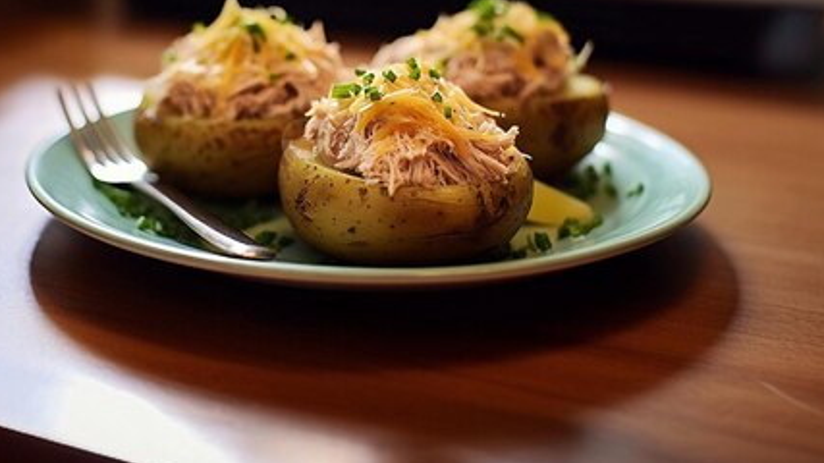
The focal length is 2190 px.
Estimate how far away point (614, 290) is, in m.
0.74
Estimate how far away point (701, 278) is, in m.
0.75
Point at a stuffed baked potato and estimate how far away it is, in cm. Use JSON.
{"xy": [404, 172], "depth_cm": 70.4}
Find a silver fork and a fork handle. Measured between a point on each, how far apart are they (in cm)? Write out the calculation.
Silver fork: pixel (139, 176), depth ~ 79.9 cm
Fork handle: pixel (205, 222), depth ~ 74.5 cm
Difference across the image ~ 3.1 cm
Depth difference = 79.9 - 74.5 = 5.4 cm
Straight-line distance = sqrt(difference across the image**2 + depth difference**2) = sqrt(3.1**2 + 5.4**2) = 6.2 cm
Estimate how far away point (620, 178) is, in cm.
82.0
